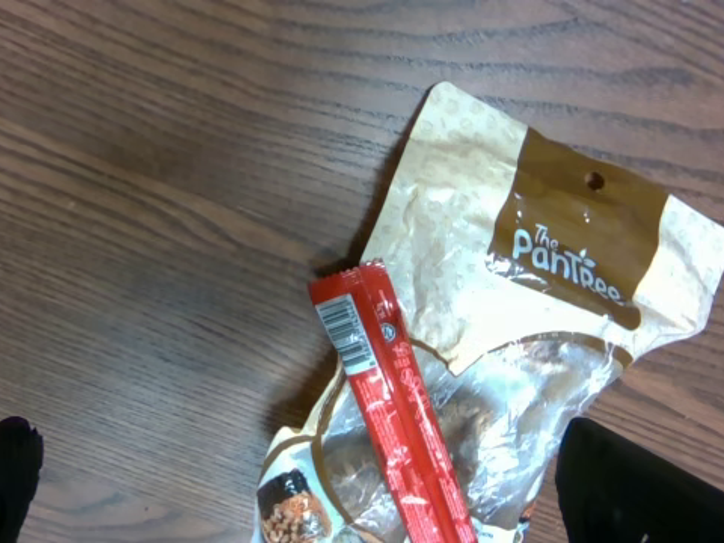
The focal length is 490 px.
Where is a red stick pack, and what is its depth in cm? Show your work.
Location: (353, 296)
Edges: (366, 422), (429, 399)
Apparent size = sqrt((429 - 366)^2 + (422 - 399)^2) = 67 px
True size ≈ 2.7 cm
Distance from the camera = focal length * true size / apparent size = 490 * 2.7 / 67 = 19.7 cm
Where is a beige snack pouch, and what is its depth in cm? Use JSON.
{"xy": [554, 263], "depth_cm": 19.2}
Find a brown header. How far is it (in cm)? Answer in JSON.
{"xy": [578, 220], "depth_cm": 19.4}
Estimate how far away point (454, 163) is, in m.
0.196
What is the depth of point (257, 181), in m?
0.206
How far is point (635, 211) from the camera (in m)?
0.199
